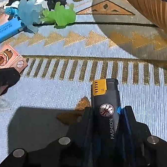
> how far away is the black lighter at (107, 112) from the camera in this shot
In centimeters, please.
11.8 centimeters.
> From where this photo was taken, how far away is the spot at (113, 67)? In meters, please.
0.151 meters.
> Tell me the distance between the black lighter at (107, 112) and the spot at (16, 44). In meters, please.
0.159 meters.
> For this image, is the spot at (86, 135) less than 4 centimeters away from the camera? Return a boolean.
False
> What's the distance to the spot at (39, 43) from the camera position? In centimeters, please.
18.9 centimeters.
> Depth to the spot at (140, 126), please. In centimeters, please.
8.8 centimeters.
